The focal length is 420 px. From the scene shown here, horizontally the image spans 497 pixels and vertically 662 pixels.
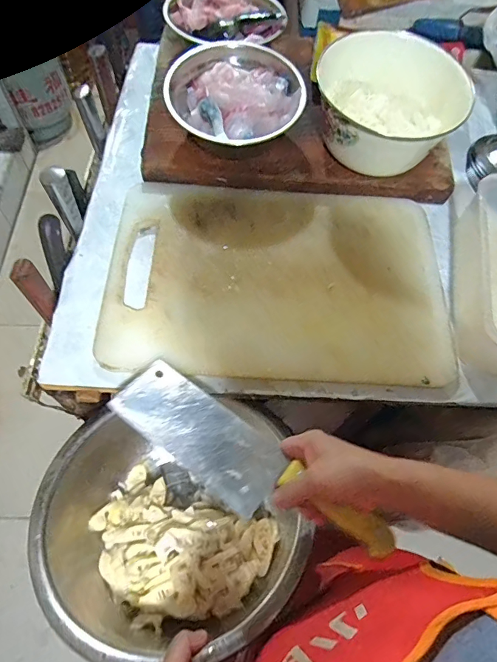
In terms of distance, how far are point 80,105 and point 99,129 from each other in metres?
0.041

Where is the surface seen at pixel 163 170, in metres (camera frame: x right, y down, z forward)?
(-0.124, -0.232, 0.611)

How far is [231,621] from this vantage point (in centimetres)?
44.8

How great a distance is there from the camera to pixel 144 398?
0.434 metres

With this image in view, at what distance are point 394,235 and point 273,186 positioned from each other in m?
0.189

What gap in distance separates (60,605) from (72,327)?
29.2cm

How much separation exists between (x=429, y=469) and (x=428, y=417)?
420mm

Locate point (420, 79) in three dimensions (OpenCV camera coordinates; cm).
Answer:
(24.5, -36.0, 60.3)

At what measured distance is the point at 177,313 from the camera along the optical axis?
1.706ft

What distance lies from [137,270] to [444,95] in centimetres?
49.0

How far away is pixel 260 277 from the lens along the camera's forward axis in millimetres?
550

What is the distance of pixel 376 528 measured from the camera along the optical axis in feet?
1.190

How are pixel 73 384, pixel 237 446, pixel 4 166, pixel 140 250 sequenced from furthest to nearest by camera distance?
pixel 4 166 > pixel 140 250 > pixel 73 384 > pixel 237 446

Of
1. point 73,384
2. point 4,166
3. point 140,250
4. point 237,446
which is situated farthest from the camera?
point 4,166

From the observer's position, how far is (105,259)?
571mm

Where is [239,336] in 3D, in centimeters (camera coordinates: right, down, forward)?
(-1.1, 0.7, 51.4)

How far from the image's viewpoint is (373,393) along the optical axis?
0.495 metres

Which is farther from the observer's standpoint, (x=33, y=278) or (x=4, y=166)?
(x=4, y=166)

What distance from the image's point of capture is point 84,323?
52.0 cm

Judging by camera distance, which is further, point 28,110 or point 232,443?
point 28,110

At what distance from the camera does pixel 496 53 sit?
2.258 ft

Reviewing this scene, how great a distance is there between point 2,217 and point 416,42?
158.4cm

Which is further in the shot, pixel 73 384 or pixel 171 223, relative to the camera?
pixel 171 223
